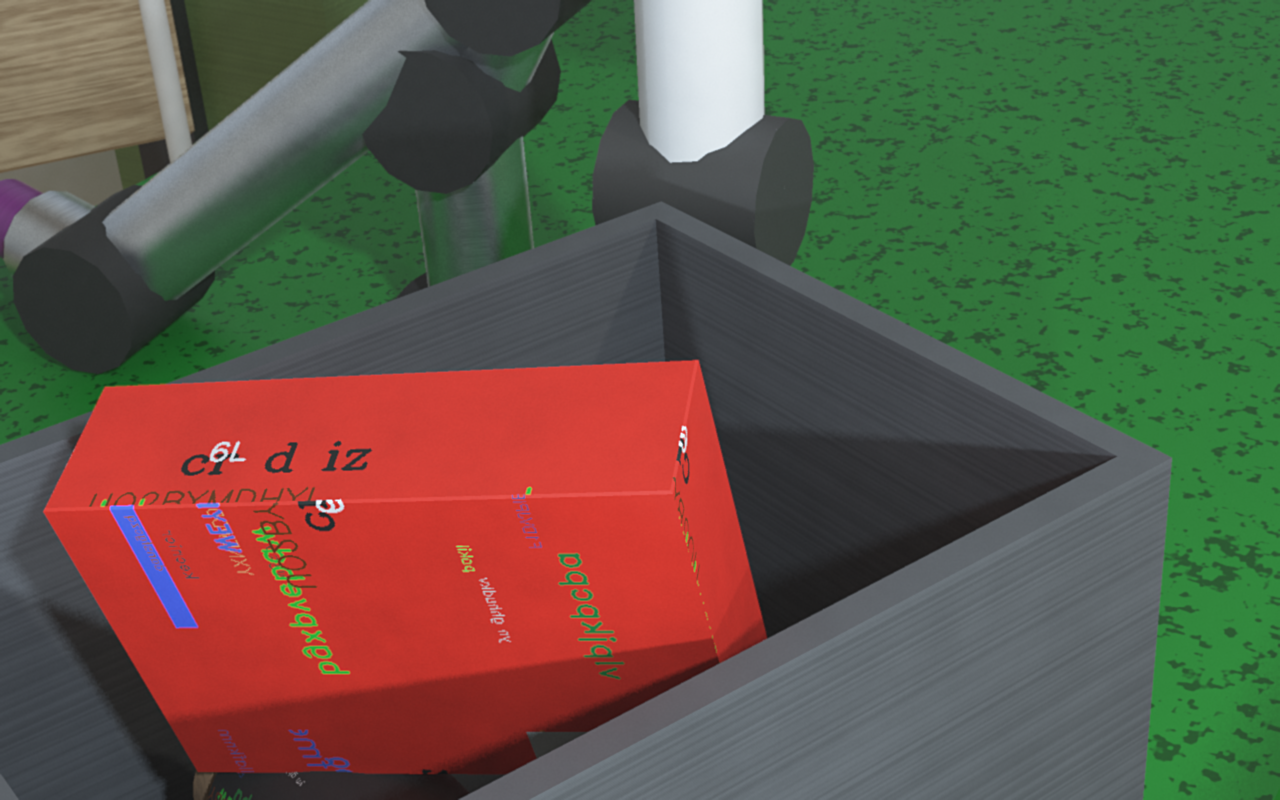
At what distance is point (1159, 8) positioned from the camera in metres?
1.72

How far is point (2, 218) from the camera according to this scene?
4.230ft

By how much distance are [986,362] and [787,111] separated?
17.00 inches

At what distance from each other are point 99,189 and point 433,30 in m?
2.23

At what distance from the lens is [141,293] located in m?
1.23

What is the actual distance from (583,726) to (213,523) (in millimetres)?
146

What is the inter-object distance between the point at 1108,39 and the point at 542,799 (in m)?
1.25

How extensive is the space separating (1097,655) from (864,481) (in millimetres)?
148

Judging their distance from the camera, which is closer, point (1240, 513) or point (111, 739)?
point (111, 739)

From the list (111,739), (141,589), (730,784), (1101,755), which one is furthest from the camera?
(111,739)

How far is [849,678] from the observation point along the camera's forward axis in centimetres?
62.8

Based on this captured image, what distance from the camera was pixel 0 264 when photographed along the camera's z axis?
1413 mm

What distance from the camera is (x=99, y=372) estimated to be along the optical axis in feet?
4.11

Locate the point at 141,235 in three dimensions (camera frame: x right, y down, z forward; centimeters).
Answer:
(-30.8, -10.2, 121.5)

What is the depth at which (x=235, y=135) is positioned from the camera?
117.8cm

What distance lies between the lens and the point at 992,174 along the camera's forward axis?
1.44 m

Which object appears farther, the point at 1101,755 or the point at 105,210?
the point at 105,210

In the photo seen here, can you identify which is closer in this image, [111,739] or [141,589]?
[141,589]

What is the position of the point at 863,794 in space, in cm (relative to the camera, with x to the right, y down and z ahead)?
(7.5, 13.2, 65.7)

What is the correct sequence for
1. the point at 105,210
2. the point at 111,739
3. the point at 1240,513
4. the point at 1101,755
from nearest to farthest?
the point at 1101,755, the point at 111,739, the point at 1240,513, the point at 105,210

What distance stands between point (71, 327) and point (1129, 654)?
2.492ft

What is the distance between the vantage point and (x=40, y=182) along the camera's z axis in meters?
3.15

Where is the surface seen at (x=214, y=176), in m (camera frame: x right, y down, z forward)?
(-0.257, -0.135, 1.185)
